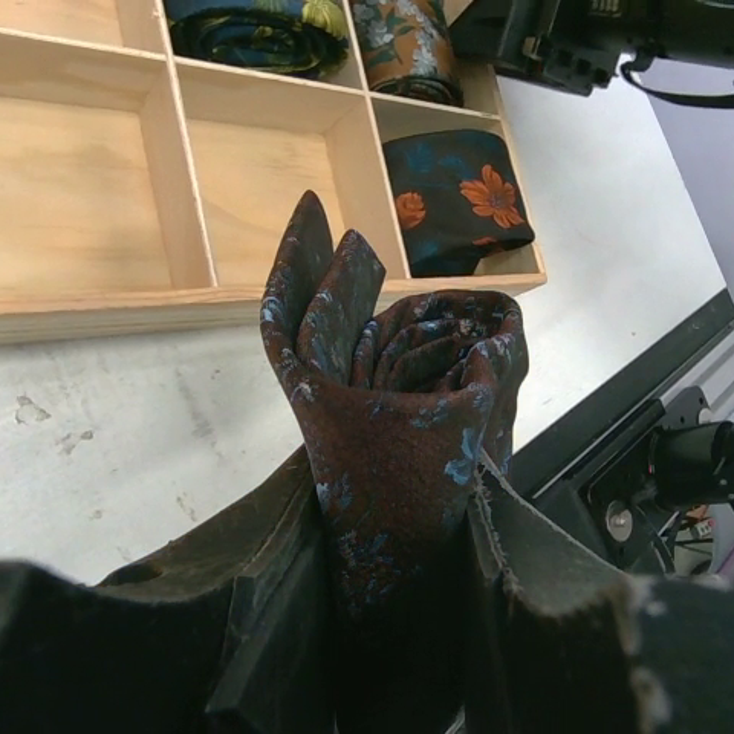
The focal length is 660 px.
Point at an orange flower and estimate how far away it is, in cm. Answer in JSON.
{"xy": [490, 191], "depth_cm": 38.1}
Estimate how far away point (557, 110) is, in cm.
56.3
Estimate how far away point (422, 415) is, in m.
0.094
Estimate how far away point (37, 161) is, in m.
0.299
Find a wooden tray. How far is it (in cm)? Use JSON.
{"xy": [45, 176], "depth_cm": 29.9}
